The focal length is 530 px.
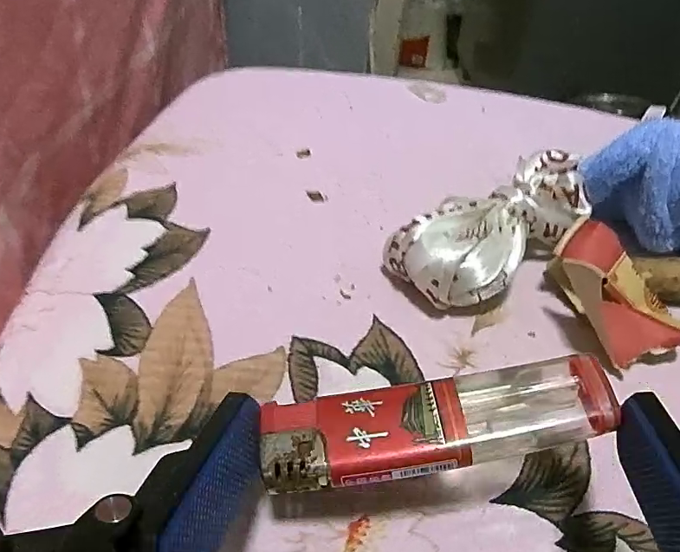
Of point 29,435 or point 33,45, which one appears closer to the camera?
point 29,435

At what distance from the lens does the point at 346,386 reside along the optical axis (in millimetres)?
159

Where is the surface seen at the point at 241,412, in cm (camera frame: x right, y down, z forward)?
(-2.2, 2.9, 11.0)

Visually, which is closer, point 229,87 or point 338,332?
point 338,332

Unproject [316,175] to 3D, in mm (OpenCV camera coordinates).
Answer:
(-11, -46, 244)

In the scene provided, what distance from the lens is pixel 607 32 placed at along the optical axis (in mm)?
1014

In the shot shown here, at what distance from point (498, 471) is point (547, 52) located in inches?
45.73

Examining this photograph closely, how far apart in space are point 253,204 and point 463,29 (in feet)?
4.920

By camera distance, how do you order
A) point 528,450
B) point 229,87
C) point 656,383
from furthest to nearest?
1. point 229,87
2. point 656,383
3. point 528,450

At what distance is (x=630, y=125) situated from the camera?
32.4cm

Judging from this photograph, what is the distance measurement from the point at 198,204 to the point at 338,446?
0.142 m

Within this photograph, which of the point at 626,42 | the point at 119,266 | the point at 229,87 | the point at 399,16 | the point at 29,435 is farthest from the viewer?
the point at 626,42

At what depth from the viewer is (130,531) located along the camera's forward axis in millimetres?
73

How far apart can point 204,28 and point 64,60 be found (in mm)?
304

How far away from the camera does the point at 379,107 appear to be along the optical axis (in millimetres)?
302

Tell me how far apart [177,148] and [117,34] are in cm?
11.4

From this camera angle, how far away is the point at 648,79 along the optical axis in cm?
108.7

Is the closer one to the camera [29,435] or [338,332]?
[29,435]

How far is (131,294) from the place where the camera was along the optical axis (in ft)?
0.588

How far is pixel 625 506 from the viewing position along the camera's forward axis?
0.125m

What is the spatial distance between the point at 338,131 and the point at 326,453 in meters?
0.204

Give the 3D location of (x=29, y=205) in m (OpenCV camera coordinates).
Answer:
(-0.150, -0.031, 0.221)

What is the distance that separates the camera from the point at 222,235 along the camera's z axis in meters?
0.207
